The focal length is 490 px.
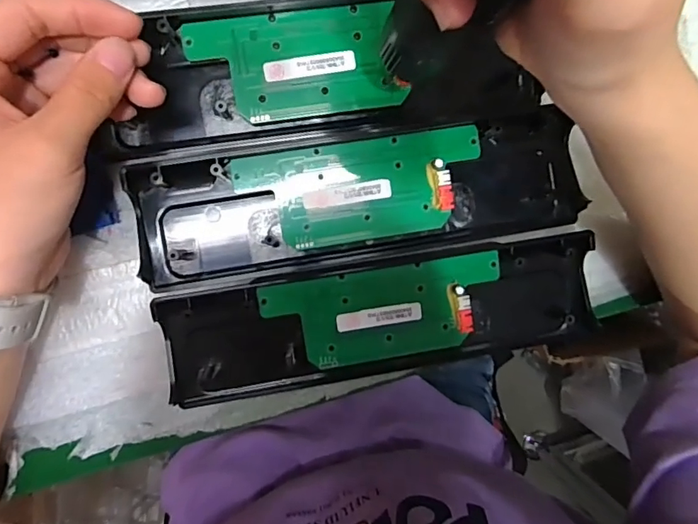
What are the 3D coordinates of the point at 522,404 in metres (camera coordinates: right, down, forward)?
(0.425, 0.349, 1.200)

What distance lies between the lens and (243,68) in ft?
0.85

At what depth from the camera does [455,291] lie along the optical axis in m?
0.28

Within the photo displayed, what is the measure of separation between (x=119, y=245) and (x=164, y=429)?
0.11 metres

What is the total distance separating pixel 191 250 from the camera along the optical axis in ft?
0.89

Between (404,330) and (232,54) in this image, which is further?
(404,330)

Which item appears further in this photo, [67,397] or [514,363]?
[514,363]

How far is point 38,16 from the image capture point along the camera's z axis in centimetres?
19.1

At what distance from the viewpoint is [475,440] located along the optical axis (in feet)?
1.41

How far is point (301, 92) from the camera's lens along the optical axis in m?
0.27

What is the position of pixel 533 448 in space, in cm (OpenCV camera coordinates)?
(43.9, 44.4, 116.8)

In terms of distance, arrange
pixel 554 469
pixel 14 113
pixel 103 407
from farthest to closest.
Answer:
pixel 554 469 → pixel 103 407 → pixel 14 113

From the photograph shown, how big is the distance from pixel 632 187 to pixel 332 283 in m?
0.15

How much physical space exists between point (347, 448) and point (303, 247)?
0.624ft

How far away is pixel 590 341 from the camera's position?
2.859ft

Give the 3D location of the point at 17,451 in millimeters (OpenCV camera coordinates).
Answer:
(-189, 108, 280)

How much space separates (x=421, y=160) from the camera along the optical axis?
0.28 m

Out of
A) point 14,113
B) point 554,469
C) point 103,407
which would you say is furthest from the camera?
point 554,469

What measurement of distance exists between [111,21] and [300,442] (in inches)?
12.28

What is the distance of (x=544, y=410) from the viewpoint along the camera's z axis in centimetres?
116.9

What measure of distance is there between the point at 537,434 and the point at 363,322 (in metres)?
1.08

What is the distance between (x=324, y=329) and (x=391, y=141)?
0.11 metres

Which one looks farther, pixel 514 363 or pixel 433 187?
pixel 514 363
